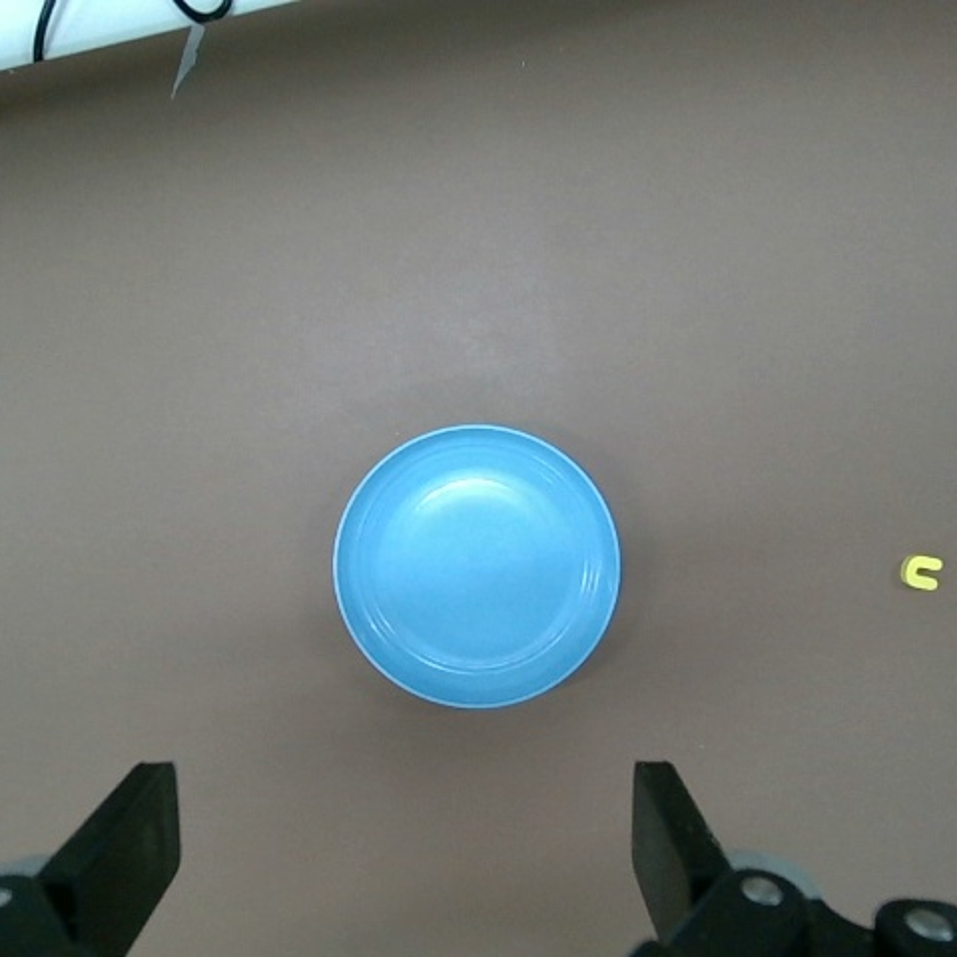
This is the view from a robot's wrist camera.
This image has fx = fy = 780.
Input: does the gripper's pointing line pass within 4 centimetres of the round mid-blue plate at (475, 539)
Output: yes
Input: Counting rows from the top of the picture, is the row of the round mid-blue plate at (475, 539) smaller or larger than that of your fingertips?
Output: smaller
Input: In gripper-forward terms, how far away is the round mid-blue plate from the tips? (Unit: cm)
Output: 38.8 centimetres
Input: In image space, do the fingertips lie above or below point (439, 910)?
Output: above
